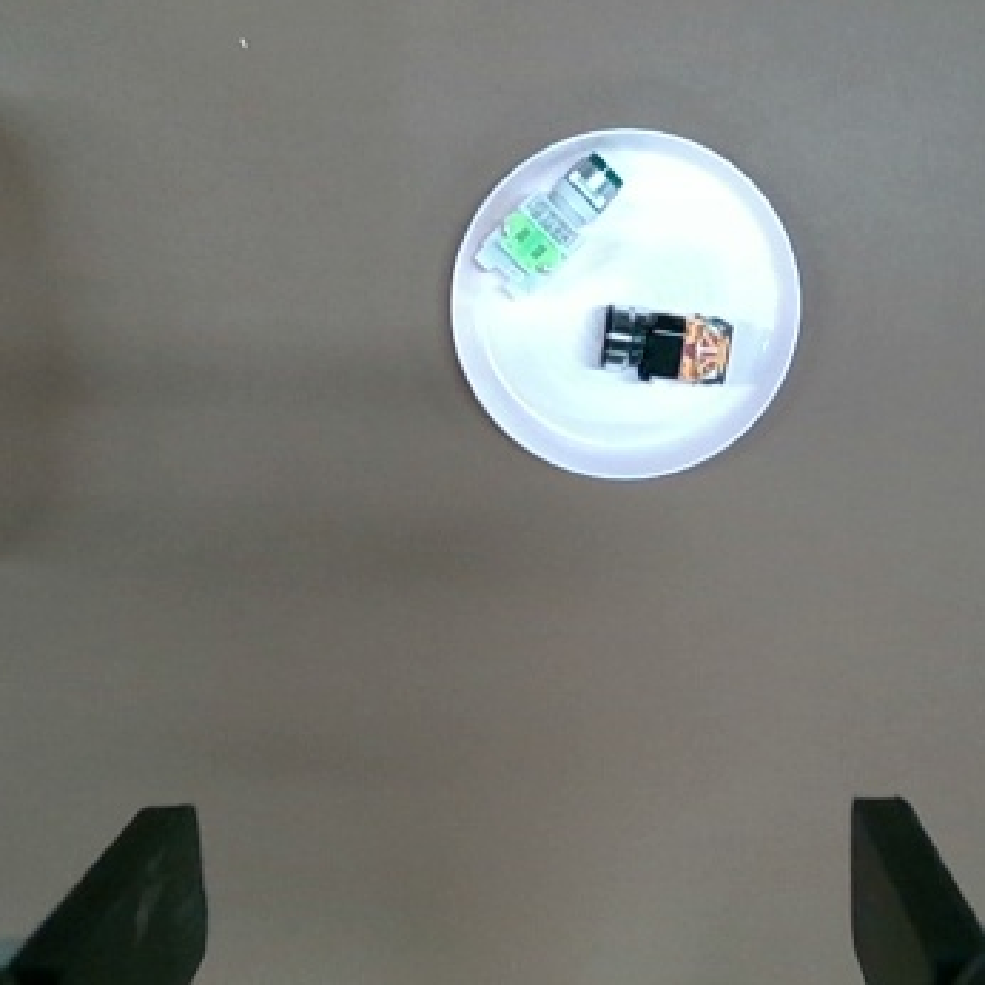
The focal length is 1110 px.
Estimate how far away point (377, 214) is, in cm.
58.9
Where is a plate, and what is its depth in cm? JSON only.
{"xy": [690, 243], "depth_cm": 58.9}
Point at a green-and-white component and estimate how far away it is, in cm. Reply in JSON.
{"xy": [539, 232], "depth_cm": 56.3}
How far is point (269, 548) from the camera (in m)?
0.619
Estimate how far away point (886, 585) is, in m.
0.622
